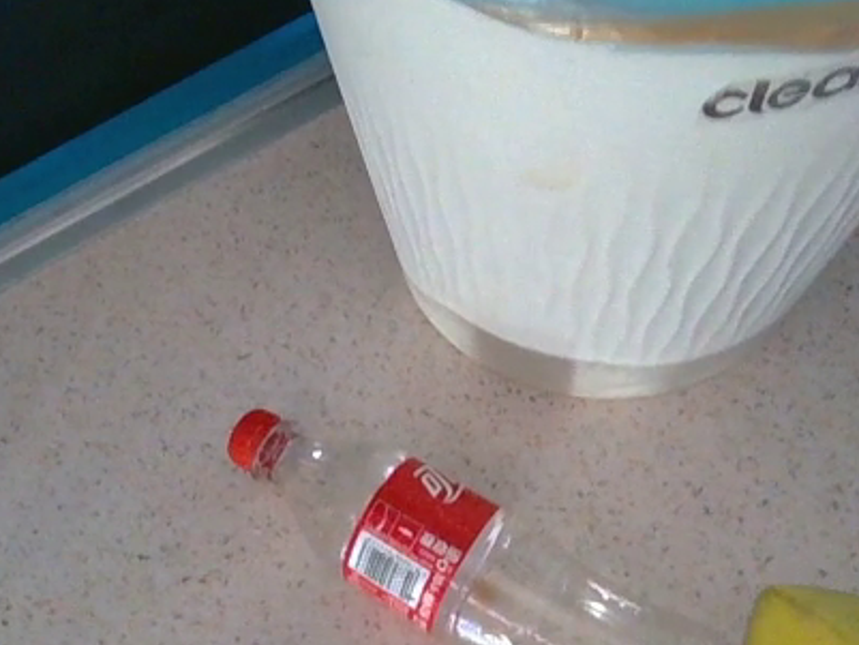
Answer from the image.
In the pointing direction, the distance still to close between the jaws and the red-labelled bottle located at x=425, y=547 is 7.7in.
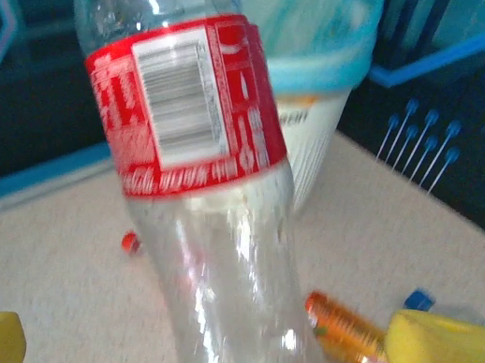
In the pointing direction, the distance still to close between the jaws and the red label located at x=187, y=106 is 1.4in.
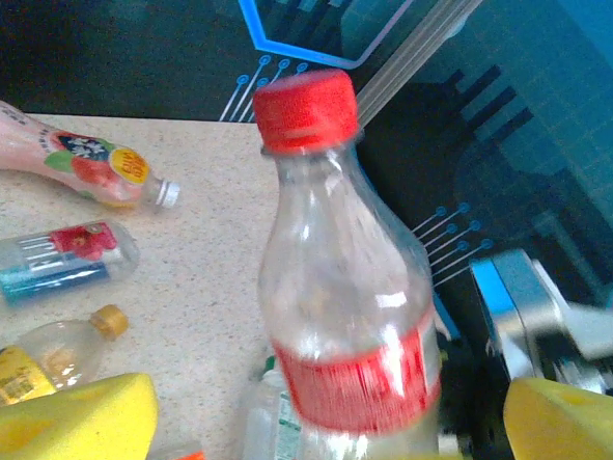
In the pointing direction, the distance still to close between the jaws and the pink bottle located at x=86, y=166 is 12.9in.
